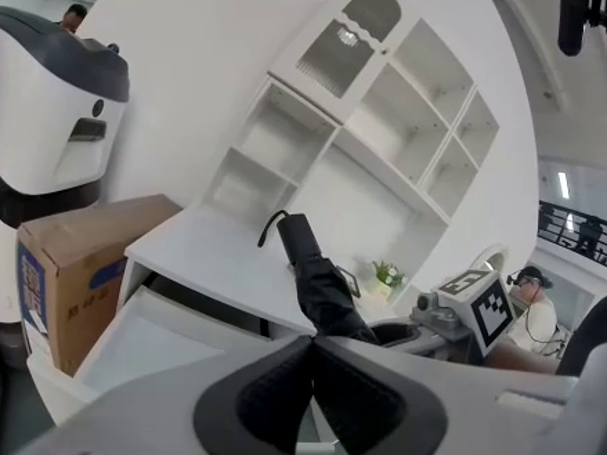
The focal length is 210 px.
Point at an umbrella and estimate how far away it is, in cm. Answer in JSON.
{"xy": [315, 274], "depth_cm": 19.3}
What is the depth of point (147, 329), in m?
0.390
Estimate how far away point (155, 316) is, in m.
0.413
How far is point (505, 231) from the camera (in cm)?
149.1
